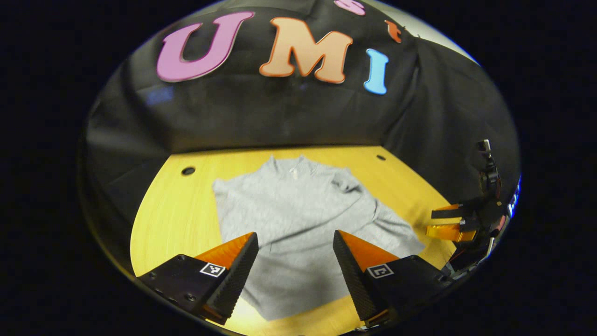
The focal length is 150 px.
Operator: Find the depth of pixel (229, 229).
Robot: ~242 millimetres.
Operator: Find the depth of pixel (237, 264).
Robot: ~75 millimetres.
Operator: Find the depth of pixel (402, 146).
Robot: ~737 millimetres.
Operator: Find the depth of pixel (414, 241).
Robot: ~220 millimetres.
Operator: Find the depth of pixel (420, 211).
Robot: ~354 millimetres.
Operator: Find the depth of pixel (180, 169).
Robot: ~400 millimetres.
